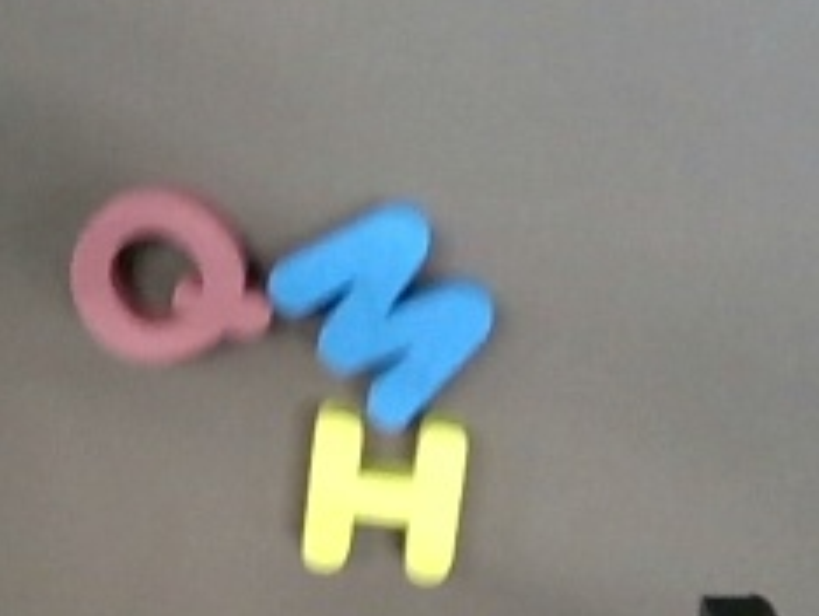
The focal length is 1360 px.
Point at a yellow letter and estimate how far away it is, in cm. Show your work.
Location: (421, 502)
Endpoints: (308, 484), (461, 500)
Apparent span = sqrt((461 - 308)**2 + (500 - 484)**2) = 154 px
Real span ~ 3.0 cm
Distance from the camera = focal length * real span / apparent span = 1360 * 3.0 / 154 = 26.5 cm
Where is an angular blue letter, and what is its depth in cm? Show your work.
Location: (421, 337)
Endpoints: (327, 235), (449, 380)
Apparent span = sqrt((449 - 327)**2 + (380 - 235)**2) = 189 px
Real span ~ 3.6 cm
Distance from the camera = focal length * real span / apparent span = 1360 * 3.6 / 189 = 25.9 cm
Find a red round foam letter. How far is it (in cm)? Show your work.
Location: (218, 309)
Endpoints: (79, 313), (242, 242)
Apparent span = sqrt((242 - 79)**2 + (313 - 242)**2) = 178 px
Real span ~ 3.4 cm
Distance from the camera = focal length * real span / apparent span = 1360 * 3.4 / 178 = 26.0 cm
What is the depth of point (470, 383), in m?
0.265
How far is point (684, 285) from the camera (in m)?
0.260
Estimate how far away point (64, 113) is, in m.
0.258
